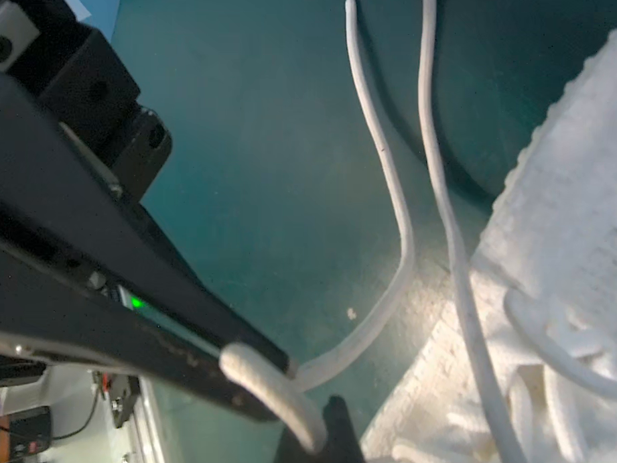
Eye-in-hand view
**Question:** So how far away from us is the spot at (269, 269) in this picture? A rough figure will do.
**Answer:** Roughly 28 centimeters from the viewpoint.

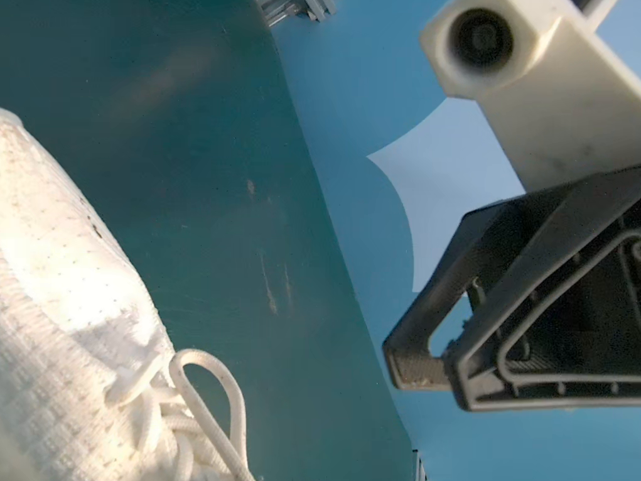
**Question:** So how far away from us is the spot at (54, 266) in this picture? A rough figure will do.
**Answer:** Roughly 11 centimeters from the viewpoint.

